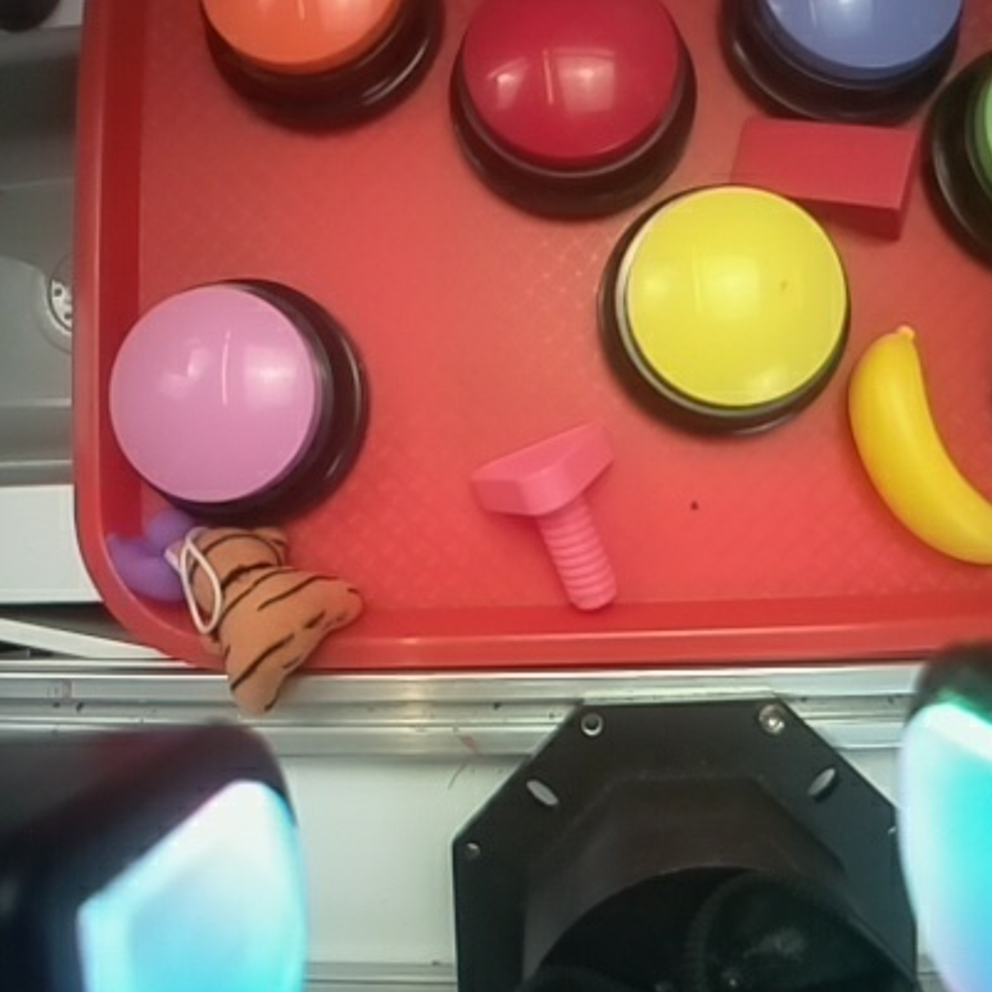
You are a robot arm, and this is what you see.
**Question:** Is a red tray in the frame? Answer yes or no.
**Answer:** yes

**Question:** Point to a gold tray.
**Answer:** not visible

**Question:** Find a red button. Give the pixel, then the depth in m.
**Answer:** (x=570, y=63), 0.26 metres

**Question:** Point to the striped tiger toy.
**Answer:** (x=275, y=609)

